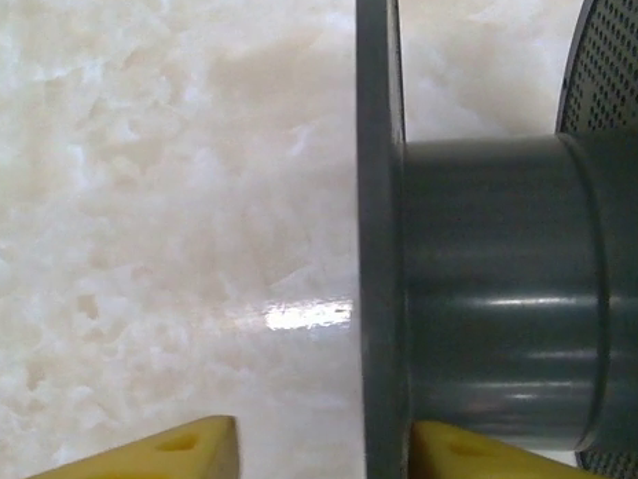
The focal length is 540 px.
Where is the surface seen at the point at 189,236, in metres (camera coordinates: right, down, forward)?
(-0.064, -0.002, 0.267)

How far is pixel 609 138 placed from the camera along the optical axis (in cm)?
10.8

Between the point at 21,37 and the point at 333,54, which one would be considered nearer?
the point at 333,54

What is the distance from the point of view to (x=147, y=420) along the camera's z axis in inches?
10.58

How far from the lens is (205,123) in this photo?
267 millimetres

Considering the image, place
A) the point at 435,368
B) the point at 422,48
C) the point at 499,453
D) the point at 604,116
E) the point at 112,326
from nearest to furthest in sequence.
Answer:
the point at 499,453
the point at 435,368
the point at 604,116
the point at 422,48
the point at 112,326

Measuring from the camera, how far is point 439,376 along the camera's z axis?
0.320ft

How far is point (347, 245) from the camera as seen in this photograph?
25.3 centimetres

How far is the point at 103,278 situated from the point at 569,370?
23.7 cm

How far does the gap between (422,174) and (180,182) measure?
0.611ft

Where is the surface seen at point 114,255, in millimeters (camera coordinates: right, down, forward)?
(-104, 8, 274)

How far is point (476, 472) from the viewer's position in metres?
0.071

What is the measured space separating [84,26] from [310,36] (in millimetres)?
120

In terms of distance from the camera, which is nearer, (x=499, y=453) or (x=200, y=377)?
(x=499, y=453)

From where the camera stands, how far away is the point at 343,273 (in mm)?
253

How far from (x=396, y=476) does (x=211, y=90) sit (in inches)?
9.33

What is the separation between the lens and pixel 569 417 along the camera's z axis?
97mm

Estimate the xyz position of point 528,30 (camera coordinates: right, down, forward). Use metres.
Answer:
(0.093, -0.093, 0.241)

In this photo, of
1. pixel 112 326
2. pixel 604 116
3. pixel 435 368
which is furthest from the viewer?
pixel 112 326

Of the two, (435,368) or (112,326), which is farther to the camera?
(112,326)

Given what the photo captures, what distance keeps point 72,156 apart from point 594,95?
0.798 ft

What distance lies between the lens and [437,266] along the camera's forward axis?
0.098 m

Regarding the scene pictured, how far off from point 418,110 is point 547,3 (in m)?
0.073
